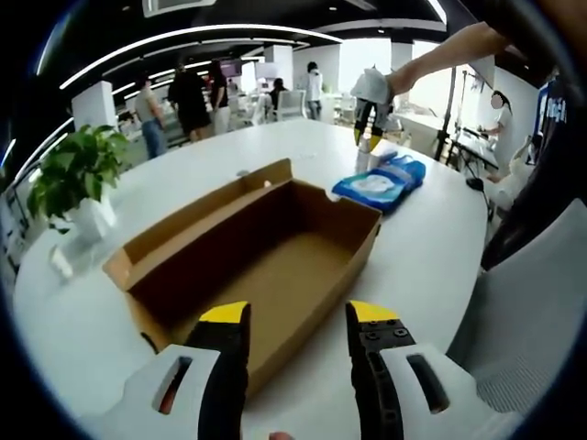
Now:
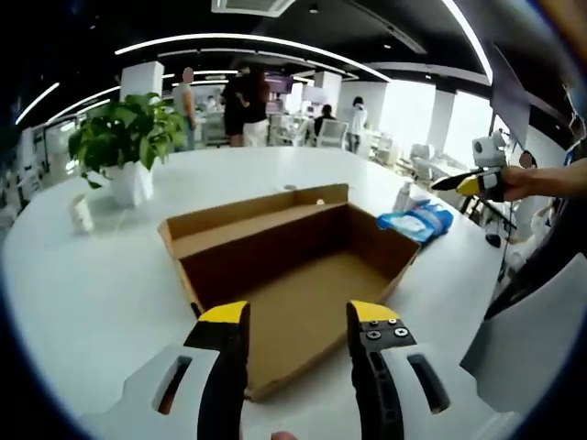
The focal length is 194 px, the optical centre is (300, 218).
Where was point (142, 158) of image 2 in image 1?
[90, 193]
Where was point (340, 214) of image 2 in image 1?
[287, 193]
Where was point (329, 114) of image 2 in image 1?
[282, 86]
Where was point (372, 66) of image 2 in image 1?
[321, 30]
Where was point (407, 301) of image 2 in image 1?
[383, 271]
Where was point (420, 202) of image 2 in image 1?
[385, 157]
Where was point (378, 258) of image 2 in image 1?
[339, 231]
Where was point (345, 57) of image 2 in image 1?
[291, 27]
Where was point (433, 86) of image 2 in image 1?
[388, 39]
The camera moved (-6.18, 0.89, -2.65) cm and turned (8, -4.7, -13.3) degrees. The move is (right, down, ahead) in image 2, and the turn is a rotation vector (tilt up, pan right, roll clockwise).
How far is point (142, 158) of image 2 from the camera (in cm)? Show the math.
In image 1: (90, 193)
Lens distortion: too large to triangulate
Depth ≈ 28.7 cm
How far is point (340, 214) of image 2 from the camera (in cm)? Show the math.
In image 1: (287, 193)
Lens distortion: small
With the camera's turn undone = (287, 193) rotated by (-8, 4.7, 13.3) degrees = (306, 220)
Parallax in x = 306 − 340 = -34 px
Pixels from centre = 306 − 300 = 6 px
Depth = (focal length × move right − pixels from centre × move ahead) ÷ parallax = (194 × (-6.18) − 6 × (-2.65)) ÷ (-34) = (-1198.92 − (-15.9)) ÷ (-34) = -1183.02 ÷ (-34) = 34.8 cm
